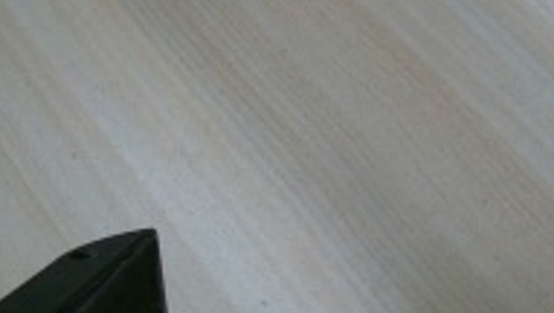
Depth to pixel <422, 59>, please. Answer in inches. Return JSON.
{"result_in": 6.6}
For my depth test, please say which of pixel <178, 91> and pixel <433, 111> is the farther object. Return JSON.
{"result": "pixel <178, 91>"}
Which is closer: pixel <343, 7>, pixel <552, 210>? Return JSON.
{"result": "pixel <552, 210>"}
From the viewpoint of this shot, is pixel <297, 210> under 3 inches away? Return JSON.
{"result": false}
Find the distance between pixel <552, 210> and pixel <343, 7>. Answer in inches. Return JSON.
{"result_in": 3.2}
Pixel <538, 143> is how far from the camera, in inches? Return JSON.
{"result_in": 5.9}
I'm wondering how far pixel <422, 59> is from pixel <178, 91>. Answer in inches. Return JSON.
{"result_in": 2.8}
